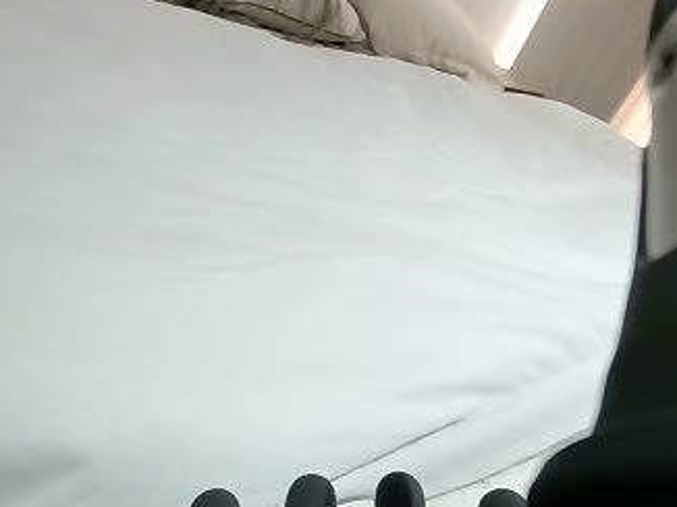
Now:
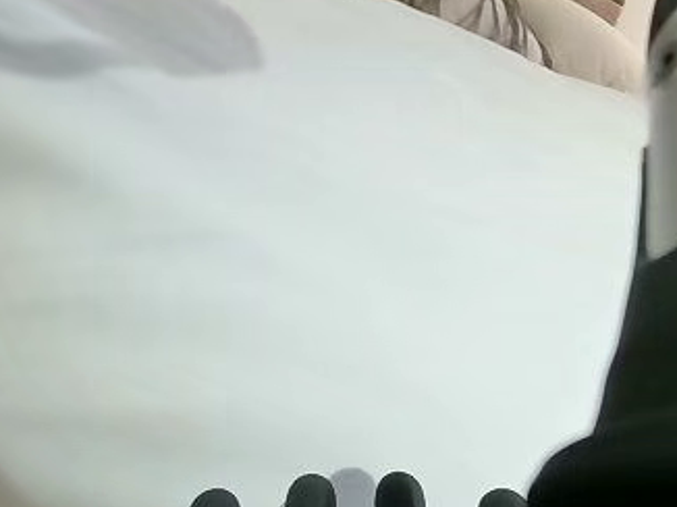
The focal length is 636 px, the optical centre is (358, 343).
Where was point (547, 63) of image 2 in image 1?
[365, 28]
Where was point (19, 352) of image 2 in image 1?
out of view
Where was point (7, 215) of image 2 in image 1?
out of view
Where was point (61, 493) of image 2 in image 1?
out of view
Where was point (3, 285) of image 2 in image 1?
out of view
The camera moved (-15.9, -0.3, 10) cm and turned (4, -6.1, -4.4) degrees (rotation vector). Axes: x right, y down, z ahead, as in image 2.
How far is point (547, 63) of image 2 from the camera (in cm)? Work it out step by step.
In image 1: (365, 28)
Lens distortion: small
Corrected for the turn = (365, 28) rotated by (-4, 6.1, 4.4) degrees = (454, 83)
Shift in x = 454 − 547 = -93 px
Pixels from centre = 454 − 358 = 96 px
Depth = (focal length × move right − pixels from centre × move ahead) / shift = (636 × (-15.9) − 96 × 10) / (-93) = (-10112.4 − 960) / (-93) = -11072.4 / (-93) = 119.1 cm
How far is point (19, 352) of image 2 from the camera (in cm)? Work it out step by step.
In image 1: out of view, so can't triangulate
Depth by eye ≈ 15.9 cm
